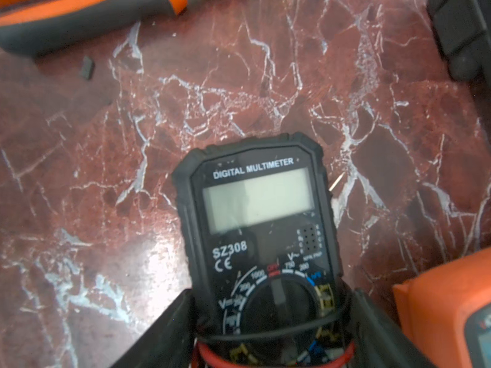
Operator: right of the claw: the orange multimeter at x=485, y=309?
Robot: Yes
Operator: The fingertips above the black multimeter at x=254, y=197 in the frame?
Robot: No
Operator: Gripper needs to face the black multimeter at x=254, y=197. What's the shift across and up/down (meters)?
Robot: 0.008 to the left, 0.043 up
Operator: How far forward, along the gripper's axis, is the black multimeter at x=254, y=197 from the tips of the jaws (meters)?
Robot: 0.012
